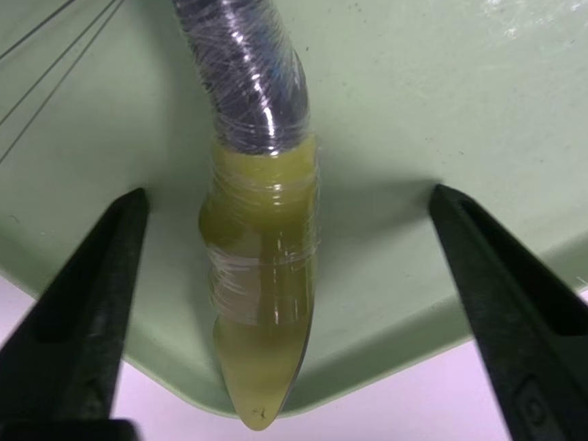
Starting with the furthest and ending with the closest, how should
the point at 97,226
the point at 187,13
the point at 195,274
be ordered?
the point at 195,274, the point at 97,226, the point at 187,13

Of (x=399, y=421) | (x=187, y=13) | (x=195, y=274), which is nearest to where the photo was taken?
(x=187, y=13)

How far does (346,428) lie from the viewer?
0.196 metres

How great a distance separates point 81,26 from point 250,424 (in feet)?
0.412

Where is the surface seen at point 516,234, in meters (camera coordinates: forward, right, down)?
(0.139, 0.067, 0.004)

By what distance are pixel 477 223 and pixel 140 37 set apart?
89 mm

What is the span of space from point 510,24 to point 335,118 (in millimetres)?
44

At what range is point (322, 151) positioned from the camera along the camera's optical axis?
4.67 inches

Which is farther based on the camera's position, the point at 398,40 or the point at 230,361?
the point at 230,361

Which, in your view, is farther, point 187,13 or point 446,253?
point 446,253

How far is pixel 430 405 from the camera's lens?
189 mm

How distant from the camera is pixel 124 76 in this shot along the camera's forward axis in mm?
103

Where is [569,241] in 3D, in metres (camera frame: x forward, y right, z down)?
(0.141, 0.083, 0.006)

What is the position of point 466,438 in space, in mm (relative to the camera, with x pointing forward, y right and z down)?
(206, 77, 98)

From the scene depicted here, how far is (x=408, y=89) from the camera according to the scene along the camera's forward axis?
0.363 ft

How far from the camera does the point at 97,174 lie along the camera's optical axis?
4.59 inches

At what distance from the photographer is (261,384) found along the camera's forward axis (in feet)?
0.421

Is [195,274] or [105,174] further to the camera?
[195,274]

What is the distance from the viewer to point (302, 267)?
0.105 m

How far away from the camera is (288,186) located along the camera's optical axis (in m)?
0.089

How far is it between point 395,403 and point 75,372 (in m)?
0.152

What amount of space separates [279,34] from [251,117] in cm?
1.5
